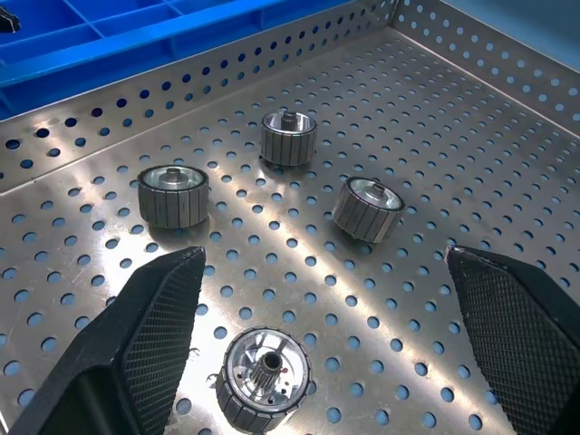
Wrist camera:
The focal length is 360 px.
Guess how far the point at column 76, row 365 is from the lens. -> It's 5.7 cm away.
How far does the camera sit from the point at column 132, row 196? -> It's roughly 22.5 cm from the lens.
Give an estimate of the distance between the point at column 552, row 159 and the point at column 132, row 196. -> About 35.1 cm.
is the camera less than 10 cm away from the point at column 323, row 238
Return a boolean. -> false
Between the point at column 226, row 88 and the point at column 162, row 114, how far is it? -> approx 5.9 cm
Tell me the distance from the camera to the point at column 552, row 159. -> 31.7 cm.
